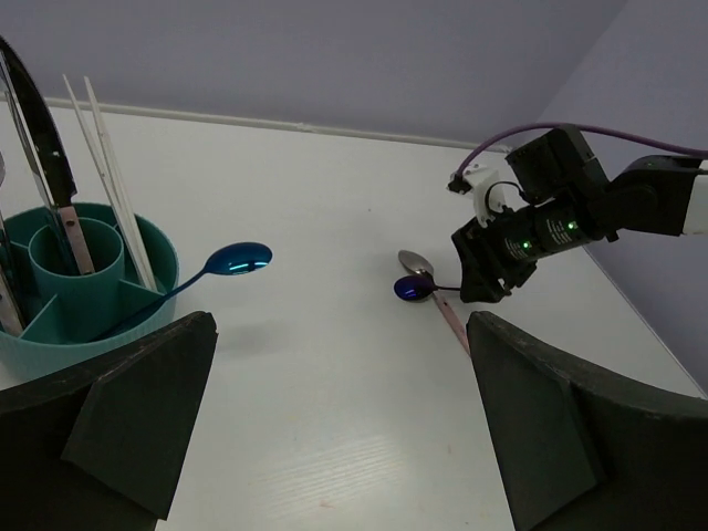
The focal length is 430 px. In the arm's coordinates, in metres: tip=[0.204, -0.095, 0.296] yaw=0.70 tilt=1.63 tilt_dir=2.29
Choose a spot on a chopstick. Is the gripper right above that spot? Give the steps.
Chopstick: at (106, 165)
Spot straight below the gripper: (228, 520)
Error right in the picture ≈ -0.169 m
Error up in the picture ≈ 0.235 m
Picture right, in the arm's axes = (cos(yaw), sin(yaw)) = (cos(0.70), sin(0.70)) = (0.765, 0.644)
Picture up, in the arm's axes = (-sin(yaw), cos(yaw)) = (-0.644, 0.765)
Move = error right × picture right + error up × picture up = -0.169 × (0.765, 0.644) + 0.235 × (-0.644, 0.765) = (-0.281, 0.071) m
Goal = tip + move = (0.204, -0.095) + (-0.281, 0.071) = (-0.077, -0.024) m
Distance to move = √((-0.281)² + 0.071²) = 0.290 m
Lined up (within 0.02 m)? 0.290 ≥ 0.02, so no
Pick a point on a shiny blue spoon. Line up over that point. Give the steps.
Shiny blue spoon: at (247, 257)
Spot straight below the gripper: (228, 520)
Error right in the picture ≈ -0.034 m (as if seen from straight overhead; perspective puts the point's pixel right of the landing spot)
Error up in the picture ≈ 0.170 m
Picture right, in the arm's axes = (cos(yaw), sin(yaw)) = (cos(0.70), sin(0.70)) = (0.765, 0.644)
Picture up, in the arm's axes = (-sin(yaw), cos(yaw)) = (-0.644, 0.765)
Move = error right × picture right + error up × picture up = -0.034 × (0.765, 0.644) + 0.170 × (-0.644, 0.765) = (-0.135, 0.108) m
Goal = tip + move = (0.204, -0.095) + (-0.135, 0.108) = (0.069, 0.013) m
Distance to move = √((-0.135)² + 0.108²) = 0.173 m
Lined up before moving (within 0.02 m)? 0.173 ≥ 0.02, so no
